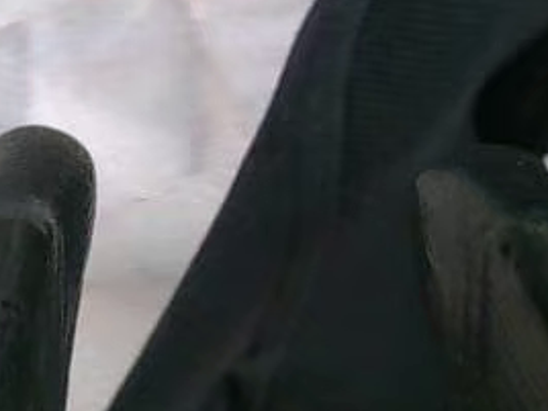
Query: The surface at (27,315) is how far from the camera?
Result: 2.5 in
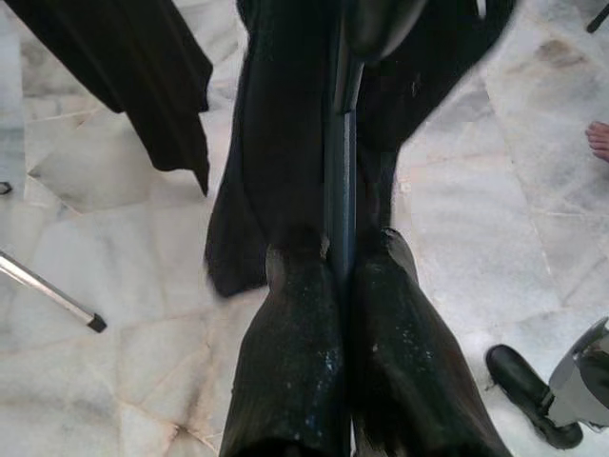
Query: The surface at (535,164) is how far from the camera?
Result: 34.2 in
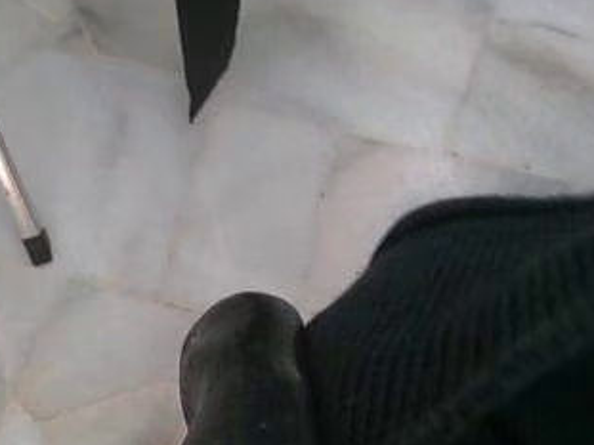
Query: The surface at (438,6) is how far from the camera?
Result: 37.3 in
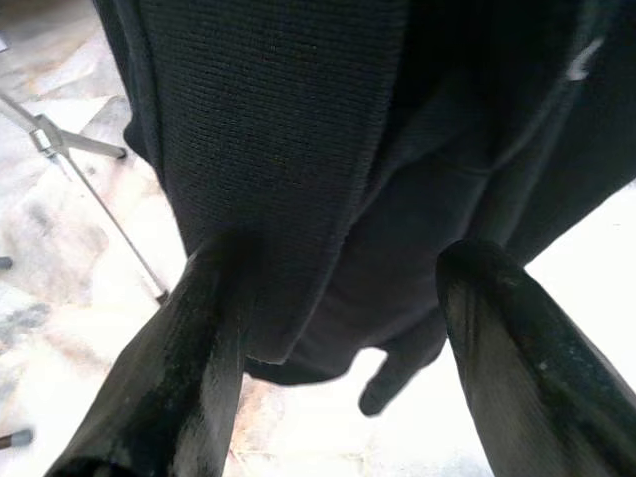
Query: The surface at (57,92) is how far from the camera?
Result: 45.7 in
